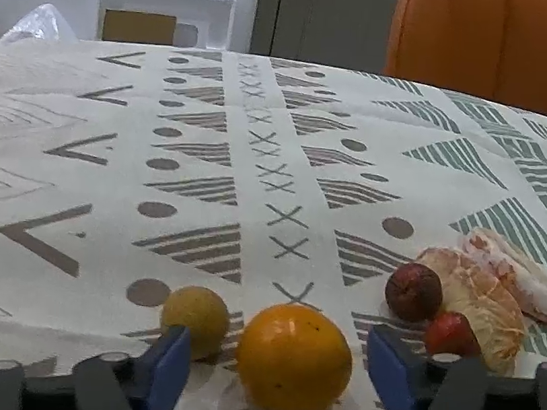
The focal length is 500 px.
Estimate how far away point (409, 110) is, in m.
0.415
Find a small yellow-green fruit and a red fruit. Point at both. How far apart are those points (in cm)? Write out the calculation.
Small yellow-green fruit: pixel (195, 308), depth ≈ 17.4 cm
Red fruit: pixel (449, 332), depth ≈ 18.9 cm
Gap across the image ≈ 9.9 cm
Depth gap = 18.9 - 17.4 = 1.5 cm
Distance = sqrt(gap across the image^2 + depth gap^2) = sqrt(9.9^2 + 1.5^2) = 10.0 cm
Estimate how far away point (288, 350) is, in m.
0.151
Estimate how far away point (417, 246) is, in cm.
26.1
